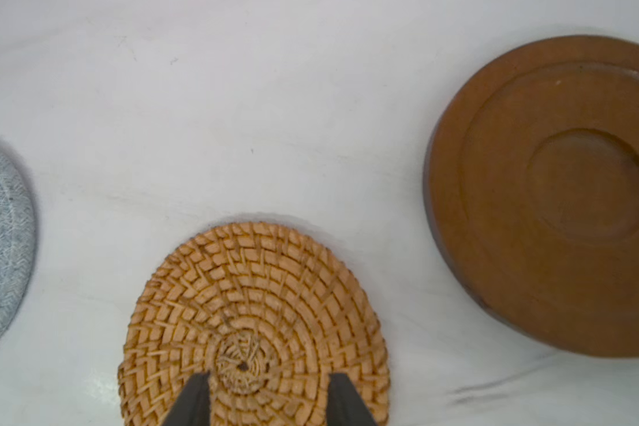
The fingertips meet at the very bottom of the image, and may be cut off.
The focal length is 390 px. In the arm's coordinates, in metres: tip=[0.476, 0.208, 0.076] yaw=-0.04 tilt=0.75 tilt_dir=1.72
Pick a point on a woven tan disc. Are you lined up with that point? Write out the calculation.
Woven tan disc: at (253, 378)
Going straight down, the gripper lands at: (293, 366)
Error right in the picture ≈ -0.015 m
Error up in the picture ≈ -0.005 m
Picture right, in the arm's axes = (cos(yaw), sin(yaw)) = (cos(-0.04), sin(-0.04)) = (0.999, -0.040)
Picture up, in the arm's axes = (-sin(yaw), cos(yaw)) = (0.040, 0.999)
Move = error right × picture right + error up × picture up = -0.015 × (0.999, -0.040) + (-0.005) × (0.040, 0.999) = (-0.015, -0.004) m
New position = tip + move = (0.476, 0.208) + (-0.015, -0.004) = (0.461, 0.204) m
Length of the move = √((-0.015)² + (-0.004)²) = 0.016 m
Lined up (within 0.02 m)? 0.016 < 0.02, so yes
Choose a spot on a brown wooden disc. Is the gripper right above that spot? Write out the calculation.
Brown wooden disc: at (602, 195)
Going straight down, the gripper lands at: (293, 366)
Error right in the picture ≈ 0.115 m
Error up in the picture ≈ 0.059 m
Picture right, in the arm's axes = (cos(yaw), sin(yaw)) = (cos(-0.04), sin(-0.04)) = (0.999, -0.040)
Picture up, in the arm's axes = (-sin(yaw), cos(yaw)) = (0.040, 0.999)
Move = error right × picture right + error up × picture up = 0.115 × (0.999, -0.040) + 0.059 × (0.040, 0.999) = (0.117, 0.054) m
New position = tip + move = (0.476, 0.208) + (0.117, 0.054) = (0.593, 0.262) m
Length of the move = √(0.117² + 0.054²) = 0.129 m
Lined up (within 0.02 m)? 0.129 ≥ 0.02, so no
